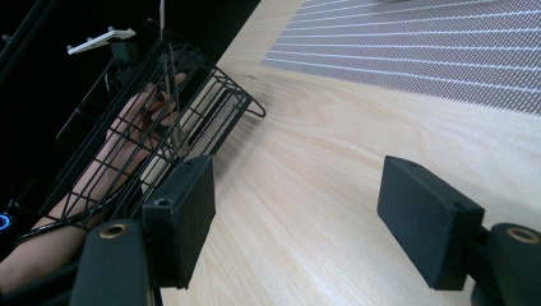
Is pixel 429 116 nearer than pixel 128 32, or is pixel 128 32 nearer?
pixel 429 116

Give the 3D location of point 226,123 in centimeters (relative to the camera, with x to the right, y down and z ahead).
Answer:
(-5.7, -3.9, 36.0)

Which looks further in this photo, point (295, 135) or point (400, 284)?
point (295, 135)

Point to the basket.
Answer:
[146, 120]

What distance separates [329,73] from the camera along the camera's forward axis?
0.888 ft

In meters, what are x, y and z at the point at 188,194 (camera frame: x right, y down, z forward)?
(-0.022, 0.011, 0.075)

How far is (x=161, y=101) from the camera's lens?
0.41m

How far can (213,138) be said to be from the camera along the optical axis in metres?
0.37

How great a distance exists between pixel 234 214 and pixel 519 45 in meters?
0.24

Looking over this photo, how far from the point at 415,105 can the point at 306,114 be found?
0.333ft

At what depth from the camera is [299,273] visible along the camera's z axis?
0.605 ft

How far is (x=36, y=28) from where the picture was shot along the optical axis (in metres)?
0.84

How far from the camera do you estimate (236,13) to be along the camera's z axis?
1.12m

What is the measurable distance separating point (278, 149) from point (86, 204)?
31.1 centimetres

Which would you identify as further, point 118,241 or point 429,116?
point 429,116

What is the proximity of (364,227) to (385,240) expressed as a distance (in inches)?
0.60

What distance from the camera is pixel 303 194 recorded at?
0.713 ft

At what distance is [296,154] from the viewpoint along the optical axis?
0.24 metres
